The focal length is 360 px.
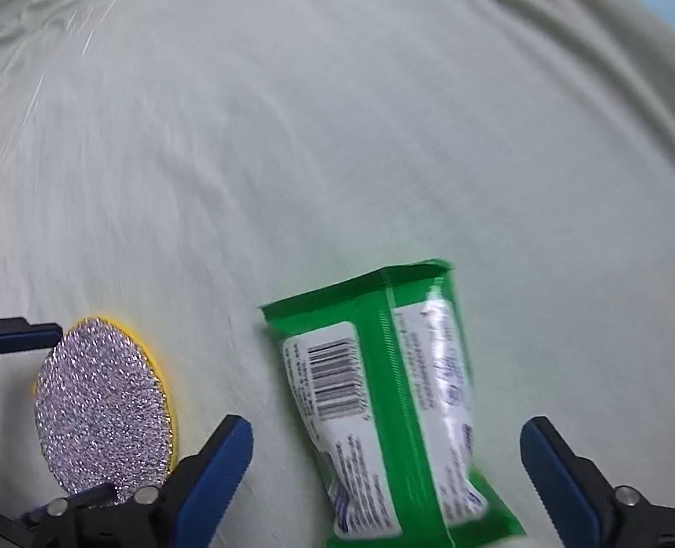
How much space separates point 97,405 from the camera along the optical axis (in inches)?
5.26

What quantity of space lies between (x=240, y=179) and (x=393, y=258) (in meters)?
0.081

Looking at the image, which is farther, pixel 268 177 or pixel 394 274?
pixel 268 177

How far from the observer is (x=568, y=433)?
0.368 feet

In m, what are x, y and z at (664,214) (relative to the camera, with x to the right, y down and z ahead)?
(0.176, -0.042, 0.133)

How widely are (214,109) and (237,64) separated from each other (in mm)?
40

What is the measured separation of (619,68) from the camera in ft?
0.516

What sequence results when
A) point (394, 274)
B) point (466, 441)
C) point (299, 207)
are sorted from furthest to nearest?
point (299, 207) → point (394, 274) → point (466, 441)

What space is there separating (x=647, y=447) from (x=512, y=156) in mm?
156

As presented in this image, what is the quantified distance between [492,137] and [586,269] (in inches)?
3.06

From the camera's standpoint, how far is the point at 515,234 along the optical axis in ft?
0.459

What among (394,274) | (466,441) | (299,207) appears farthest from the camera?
(299,207)

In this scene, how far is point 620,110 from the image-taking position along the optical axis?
15.4 cm

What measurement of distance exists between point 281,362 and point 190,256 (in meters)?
0.065

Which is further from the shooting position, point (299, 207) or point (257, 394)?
point (299, 207)

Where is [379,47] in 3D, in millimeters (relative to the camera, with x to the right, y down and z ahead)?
(20, -137, 182)

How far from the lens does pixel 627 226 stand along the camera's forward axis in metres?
0.135

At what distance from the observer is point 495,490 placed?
0.109 m

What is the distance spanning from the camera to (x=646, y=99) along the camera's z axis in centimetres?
15.0

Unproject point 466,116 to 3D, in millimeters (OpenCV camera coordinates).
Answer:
(62, -82, 161)

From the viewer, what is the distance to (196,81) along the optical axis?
0.191 meters

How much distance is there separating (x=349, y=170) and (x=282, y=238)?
43mm
